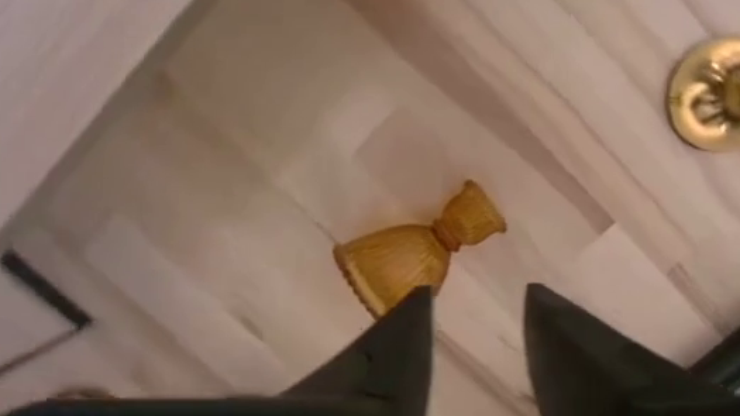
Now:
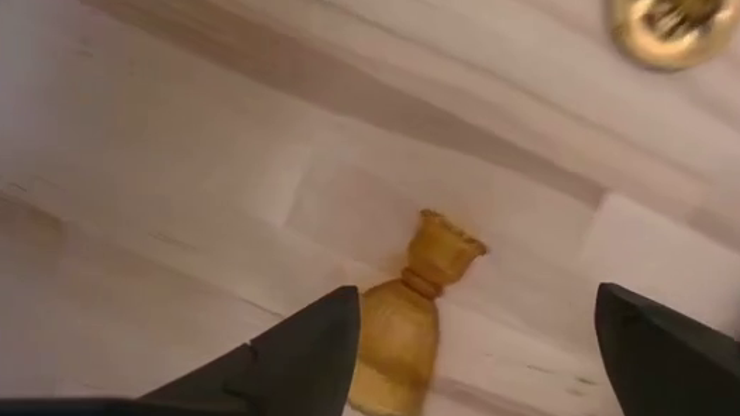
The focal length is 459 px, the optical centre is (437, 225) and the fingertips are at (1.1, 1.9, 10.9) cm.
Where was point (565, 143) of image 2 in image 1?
[596, 173]
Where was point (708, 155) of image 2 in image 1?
[701, 226]
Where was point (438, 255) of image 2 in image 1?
[466, 219]
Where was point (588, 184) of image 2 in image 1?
[601, 212]
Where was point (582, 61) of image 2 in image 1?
[635, 114]
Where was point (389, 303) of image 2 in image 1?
[414, 243]
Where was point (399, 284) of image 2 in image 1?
[428, 230]
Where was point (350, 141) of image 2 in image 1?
[427, 104]
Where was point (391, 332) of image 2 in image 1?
[404, 267]
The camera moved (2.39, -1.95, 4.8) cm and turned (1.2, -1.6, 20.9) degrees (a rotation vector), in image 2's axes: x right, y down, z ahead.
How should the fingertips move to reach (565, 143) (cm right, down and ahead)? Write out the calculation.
Match in image 1: (596, 173)
Lens distortion: small
Without the rotation = (596, 173) rotated by (-1.2, 1.6, -20.9) degrees = (582, 126)
Disparity in x = 582 − 565 = 17 px
Pixels from centre = 582 − 437 = 145 px
Depth = (focal length × move right − pixels from centre × move ahead) / disparity = (459 × 2.39 − 145 × 4.8) / 17 = (1097.01 − 696) / 17 = 401.01 / 17 = 23.6 cm
Right of the camera = (x − centre x) × depth / focal length = (565 − 437) × 23.6 / 459 = 6.6 cm
Down from the camera = (y − centre y) × depth / focal length = (143 − 225) × 23.6 / 459 = -4.2 cm
From the fingertips = (right, down, depth) − fingertips = (6.6, -4.2, 23.6) − (1.1, 1.9, 10.9) = (5.5, -6.1, 12.7) cm
Between the fingers? no
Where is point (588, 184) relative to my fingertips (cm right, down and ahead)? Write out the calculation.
Match in image 1: (601, 212)
Lens distortion: small
Without the rotation = (601, 212) rotated by (-1.2, 1.6, -20.9) degrees = (601, 161)
Disparity in y = 161 − 184 = -23 px
Pixels from centre = 161 − 225 = -64 px
Depth = (focal length × move down − pixels from centre × move ahead) / disparity = (459 × (-1.95) − (-64) × 4.8) / (-23) = (-895.05 − (-307.2)) / (-23) = -587.85 / (-23) = 25.6 cm
Right of the camera = (x − centre x) × depth / focal length = (588 − 437) × 25.6 / 459 = 8.4 cm
Down from the camera = (y − centre y) × depth / focal length = (184 − 225) × 25.6 / 459 = -2.3 cm
From the fingertips = (right, down, depth) − fingertips = (8.4, -2.3, 25.6) − (1.1, 1.9, 10.9) = (7.3, -4.2, 14.7) cm
Between the fingers? no
